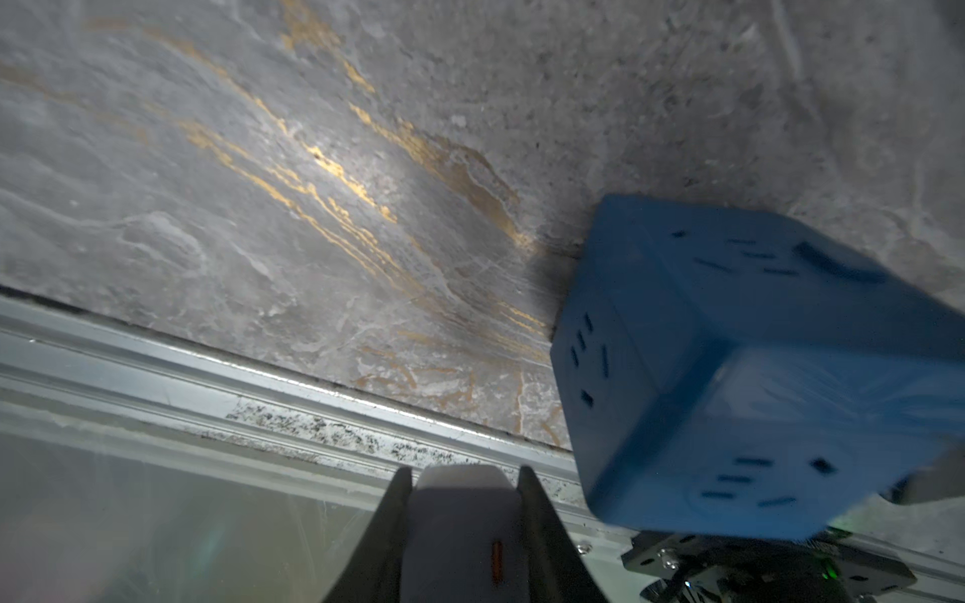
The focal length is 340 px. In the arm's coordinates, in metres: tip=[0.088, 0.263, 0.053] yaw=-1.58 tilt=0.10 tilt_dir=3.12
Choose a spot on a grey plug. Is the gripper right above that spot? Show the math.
Grey plug: at (462, 522)
Spot straight below the gripper: (471, 489)
Offset right in the picture ≈ -0.002 m
Offset up in the picture ≈ 0.012 m (measured parallel to the ground, though from here the point appears below the landing spot)
Picture right, in the arm's axes = (cos(yaw), sin(yaw)) = (cos(-1.58), sin(-1.58)) = (-0.009, -1.000)
Picture up, in the arm's axes = (-sin(yaw), cos(yaw)) = (1.000, -0.009)
Move = offset right · picture right + offset up · picture up = -0.002 · (-0.009, -1.000) + 0.012 · (1.000, -0.009) = (0.012, 0.002) m
New position = tip + move = (0.088, 0.263) + (0.012, 0.002) = (0.100, 0.265) m
Distance to move = √(0.012² + 0.002²) = 0.012 m
Lined up (within 0.02 m)? 0.012 < 0.02, so yes
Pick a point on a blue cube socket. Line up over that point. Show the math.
Blue cube socket: at (756, 365)
Spot straight below the gripper: (471, 489)
Offset right in the picture ≈ 0.045 m
Offset up in the picture ≈ 0.055 m
Picture right, in the arm's axes = (cos(yaw), sin(yaw)) = (cos(-1.58), sin(-1.58)) = (-0.009, -1.000)
Picture up, in the arm's axes = (-sin(yaw), cos(yaw)) = (1.000, -0.009)
Move = offset right · picture right + offset up · picture up = 0.045 · (-0.009, -1.000) + 0.055 · (1.000, -0.009) = (0.055, -0.045) m
New position = tip + move = (0.088, 0.263) + (0.055, -0.045) = (0.143, 0.218) m
Distance to move = √(0.055² + (-0.045)²) = 0.071 m
Already lined up (within 0.02 m)? 0.071 ≥ 0.02, so no
